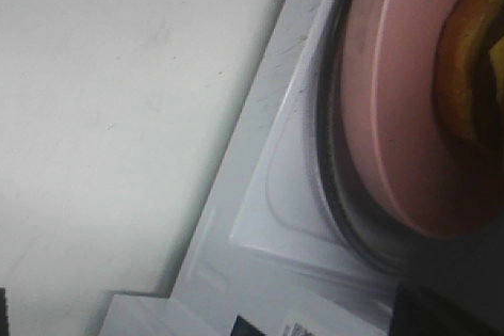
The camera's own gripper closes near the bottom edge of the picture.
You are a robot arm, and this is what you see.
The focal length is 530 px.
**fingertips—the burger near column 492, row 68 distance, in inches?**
9.9

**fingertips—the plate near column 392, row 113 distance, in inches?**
8.8

